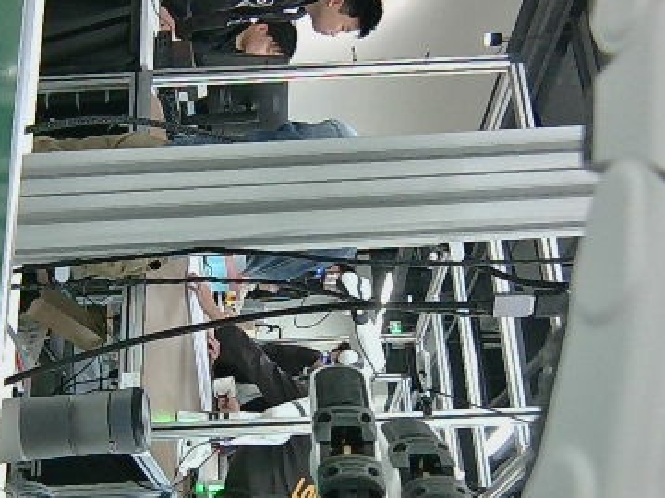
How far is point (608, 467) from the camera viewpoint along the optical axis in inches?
2.85

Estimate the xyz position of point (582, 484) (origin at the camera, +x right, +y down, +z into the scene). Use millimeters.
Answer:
(22, 20, 74)

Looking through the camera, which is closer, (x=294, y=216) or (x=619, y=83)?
(x=619, y=83)

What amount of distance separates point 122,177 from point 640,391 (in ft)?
1.516

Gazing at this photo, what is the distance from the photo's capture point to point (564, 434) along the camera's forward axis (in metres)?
0.077

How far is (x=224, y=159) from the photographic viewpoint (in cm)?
51.2

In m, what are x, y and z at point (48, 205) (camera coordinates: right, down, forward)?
(-0.167, -0.026, 0.498)

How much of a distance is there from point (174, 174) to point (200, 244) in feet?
0.147

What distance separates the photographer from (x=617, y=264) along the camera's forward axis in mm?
77

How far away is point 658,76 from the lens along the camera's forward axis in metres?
0.079

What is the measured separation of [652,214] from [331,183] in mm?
428

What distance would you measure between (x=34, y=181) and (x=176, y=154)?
0.086 metres

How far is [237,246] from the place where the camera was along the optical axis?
1.646ft

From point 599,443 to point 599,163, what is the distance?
0.087 ft

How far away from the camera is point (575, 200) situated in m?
0.503

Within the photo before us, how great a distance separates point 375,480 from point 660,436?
0.134 metres

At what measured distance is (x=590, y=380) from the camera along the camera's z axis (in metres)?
0.076

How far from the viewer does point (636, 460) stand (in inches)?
2.81

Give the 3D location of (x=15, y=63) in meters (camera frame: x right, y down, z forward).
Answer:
(-0.135, -0.079, 0.366)
